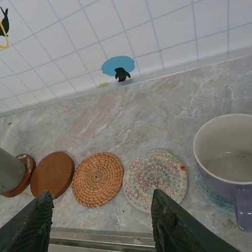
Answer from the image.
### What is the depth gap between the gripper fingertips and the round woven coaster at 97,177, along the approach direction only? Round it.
0.24 m.

